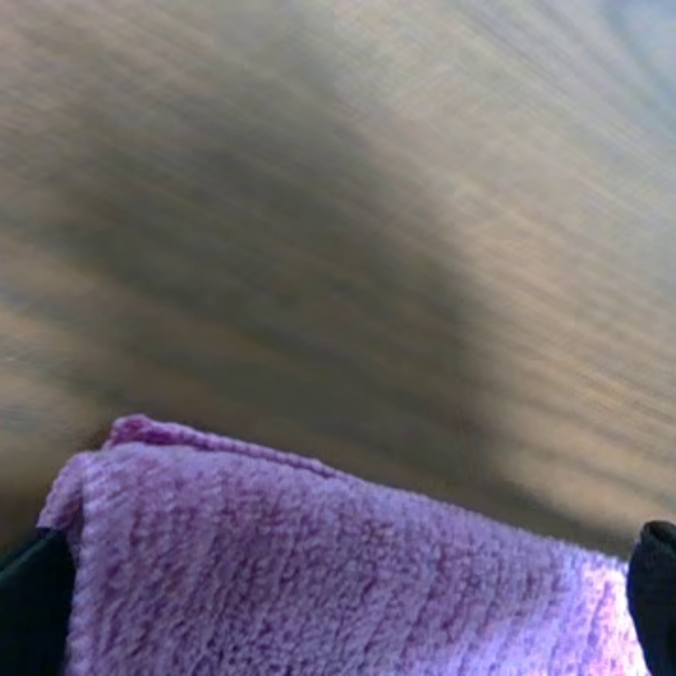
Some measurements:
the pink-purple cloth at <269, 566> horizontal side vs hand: left
